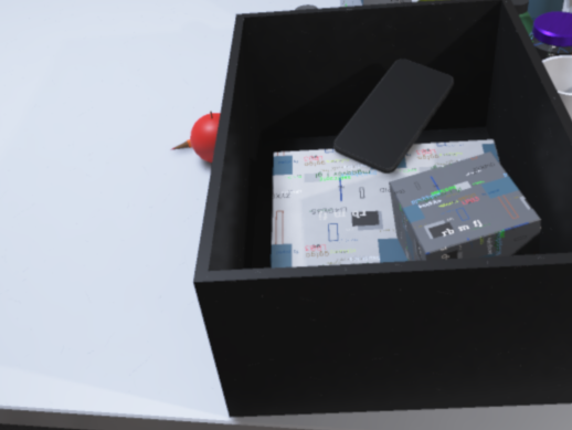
Q: Taking 290 mm as the threshold, is the box at (463, 212) beyond it from the camera?
A) Yes
B) No
A: A
Q: the depth at the phone at (393, 115)?
A) 495 mm
B) 708 mm
C) 1012 mm
D) 346 mm
A: B
Q: I need to know: is the point at (223, 303) nearer the camera than the point at (267, 215) is?
A) No
B) Yes
A: B
Q: i need the depth for the point at (455, 197)
A) 550 mm
B) 967 mm
A: A
